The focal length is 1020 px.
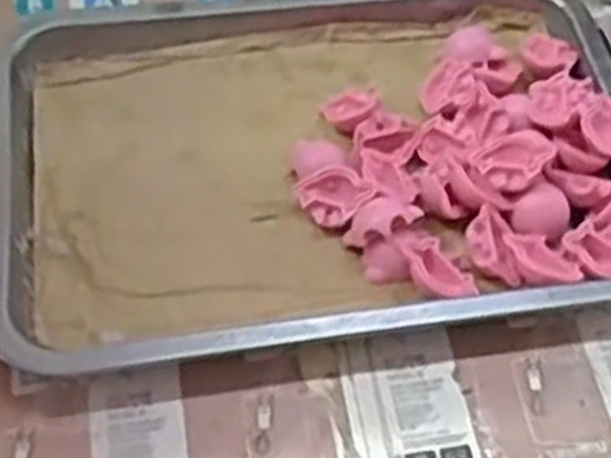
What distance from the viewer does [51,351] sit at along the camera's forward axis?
41.5 cm

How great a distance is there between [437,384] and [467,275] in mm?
51

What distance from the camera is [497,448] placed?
1.356 feet

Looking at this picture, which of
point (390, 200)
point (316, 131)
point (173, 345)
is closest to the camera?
point (173, 345)

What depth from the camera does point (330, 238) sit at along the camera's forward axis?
0.470 m

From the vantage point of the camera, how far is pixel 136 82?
1.730 feet

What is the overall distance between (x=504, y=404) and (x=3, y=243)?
8.84 inches

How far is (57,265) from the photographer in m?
0.458

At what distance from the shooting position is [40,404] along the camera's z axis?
0.420 meters

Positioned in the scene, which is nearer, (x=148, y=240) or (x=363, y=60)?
(x=148, y=240)

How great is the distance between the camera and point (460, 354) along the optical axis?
1.445 feet

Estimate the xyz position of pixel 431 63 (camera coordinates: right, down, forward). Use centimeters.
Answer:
(6.7, -8.8, 53.7)

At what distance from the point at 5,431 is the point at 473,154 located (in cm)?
23.9

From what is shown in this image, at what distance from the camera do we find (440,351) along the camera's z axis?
1.441 feet

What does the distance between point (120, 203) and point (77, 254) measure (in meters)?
0.034

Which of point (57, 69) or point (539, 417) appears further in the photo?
point (57, 69)

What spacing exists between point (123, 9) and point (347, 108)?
0.142m

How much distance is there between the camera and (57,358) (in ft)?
1.350

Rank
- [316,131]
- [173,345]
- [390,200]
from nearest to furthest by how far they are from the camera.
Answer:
1. [173,345]
2. [390,200]
3. [316,131]

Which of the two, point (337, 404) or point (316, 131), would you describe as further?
point (316, 131)

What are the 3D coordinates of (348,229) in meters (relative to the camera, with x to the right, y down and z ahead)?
(0.020, 0.000, 0.462)

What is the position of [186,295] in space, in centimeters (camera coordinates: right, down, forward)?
(-5.2, 3.0, 45.2)

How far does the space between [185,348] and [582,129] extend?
215 millimetres
